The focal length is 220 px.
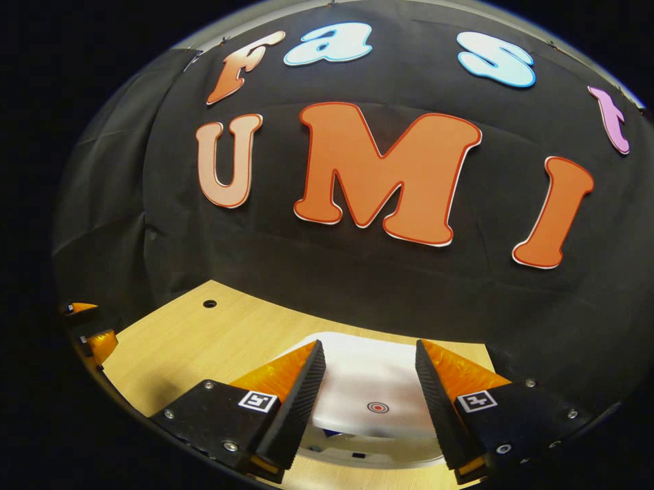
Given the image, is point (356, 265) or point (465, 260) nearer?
point (465, 260)

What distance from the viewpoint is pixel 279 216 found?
533 mm

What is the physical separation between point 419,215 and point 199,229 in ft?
2.45

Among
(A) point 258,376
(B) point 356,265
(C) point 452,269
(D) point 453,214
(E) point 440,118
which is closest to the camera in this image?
(A) point 258,376

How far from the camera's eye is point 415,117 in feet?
1.00

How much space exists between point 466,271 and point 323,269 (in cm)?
35.0

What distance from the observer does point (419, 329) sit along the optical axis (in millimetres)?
545

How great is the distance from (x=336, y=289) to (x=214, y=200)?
48.9 centimetres

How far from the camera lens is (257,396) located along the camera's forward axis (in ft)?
0.22

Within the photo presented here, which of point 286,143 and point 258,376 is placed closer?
point 258,376

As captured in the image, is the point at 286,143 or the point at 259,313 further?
the point at 259,313

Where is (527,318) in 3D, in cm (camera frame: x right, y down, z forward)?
(55.5, 24.1, 38.1)

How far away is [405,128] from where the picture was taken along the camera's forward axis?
1.056 feet

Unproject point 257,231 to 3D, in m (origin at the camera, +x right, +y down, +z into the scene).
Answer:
(-0.199, -0.045, 0.592)

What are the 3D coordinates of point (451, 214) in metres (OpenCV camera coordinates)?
(0.235, -0.071, 0.364)

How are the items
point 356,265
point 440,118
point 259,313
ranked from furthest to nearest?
point 259,313
point 356,265
point 440,118

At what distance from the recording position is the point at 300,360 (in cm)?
11.7

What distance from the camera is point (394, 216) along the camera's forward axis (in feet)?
1.35

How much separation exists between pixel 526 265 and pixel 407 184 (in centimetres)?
34.7

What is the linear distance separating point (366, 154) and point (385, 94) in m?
0.15

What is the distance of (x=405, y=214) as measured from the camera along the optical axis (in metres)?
0.40

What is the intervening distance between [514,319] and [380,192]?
1.780ft

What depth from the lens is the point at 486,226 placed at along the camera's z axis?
0.34m
